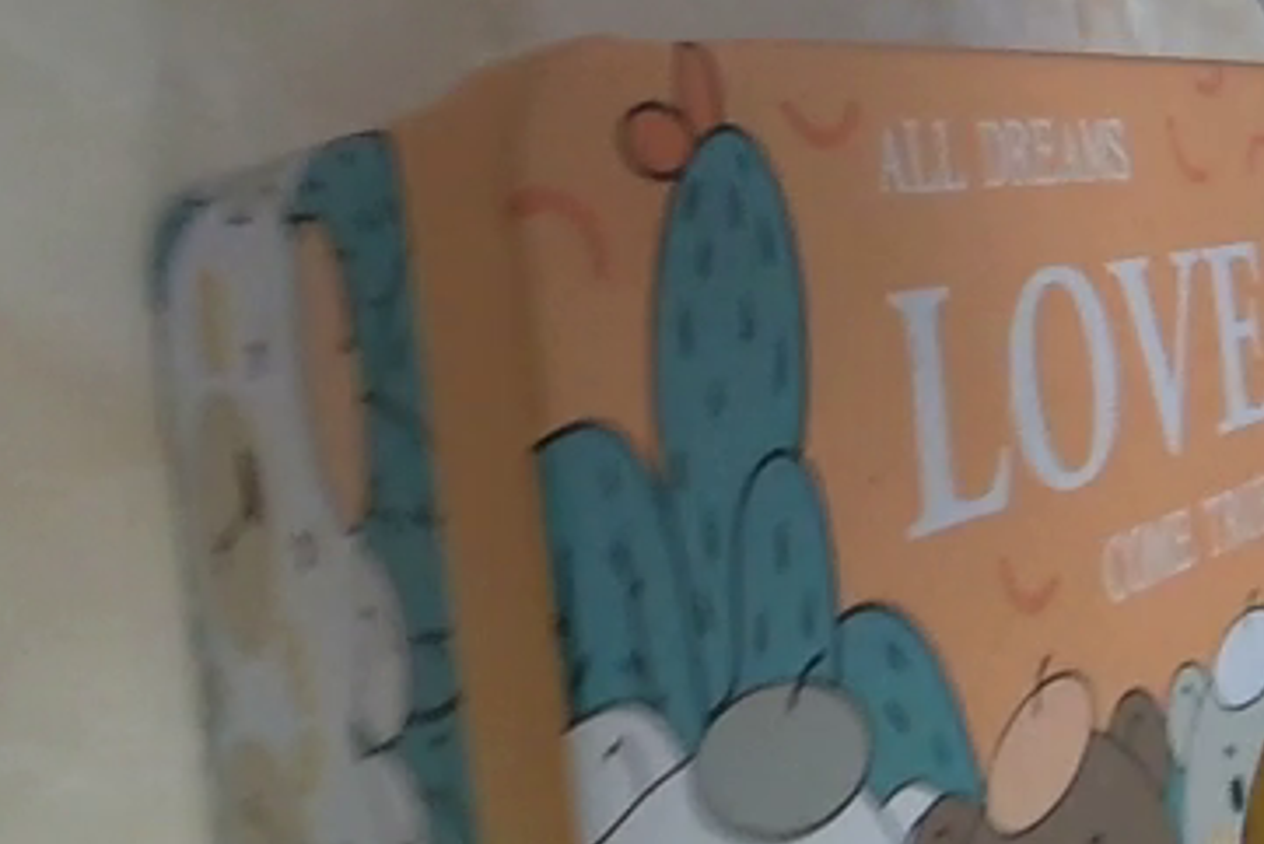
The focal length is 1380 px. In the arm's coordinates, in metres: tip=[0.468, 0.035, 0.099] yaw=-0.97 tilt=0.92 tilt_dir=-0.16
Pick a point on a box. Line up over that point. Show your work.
Box: pixel (856, 579)
Spot straight below the gripper: (63, 660)
Offset right in the image: about 0.043 m
Offset up in the image: about 0.012 m
Image right, in the arm's axes = (cos(yaw), sin(yaw)) = (cos(-0.97), sin(-0.97)) = (0.565, -0.825)
Image up, in the arm's axes = (-sin(yaw), cos(yaw)) = (0.825, 0.565)
Move = offset right * image right + offset up * image up = 0.043 * (0.565, -0.825) + 0.012 * (0.825, 0.565) = (0.034, -0.029) m
Goal = tip + move = (0.468, 0.035) + (0.034, -0.029) = (0.502, 0.006) m
Distance to move = sqrt(0.034^2 + (-0.029)^2) = 0.045 m
Lined up already (within 0.02 m)? 0.045 >= 0.02, so no
